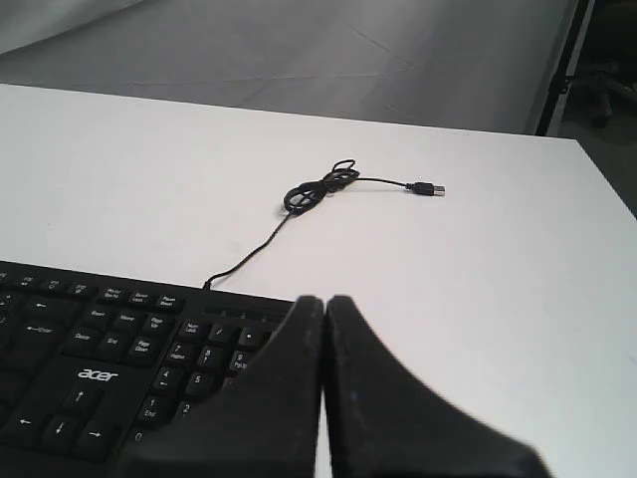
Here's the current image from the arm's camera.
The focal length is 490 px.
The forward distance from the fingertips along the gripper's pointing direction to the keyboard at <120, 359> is 15 cm.
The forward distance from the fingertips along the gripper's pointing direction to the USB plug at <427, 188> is 39 cm.
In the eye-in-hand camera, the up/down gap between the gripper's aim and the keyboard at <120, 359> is 11 cm down.
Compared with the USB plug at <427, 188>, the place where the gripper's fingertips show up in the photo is lower.
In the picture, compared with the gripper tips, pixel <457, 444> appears lower.
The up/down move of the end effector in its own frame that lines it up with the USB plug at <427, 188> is 8 cm down.
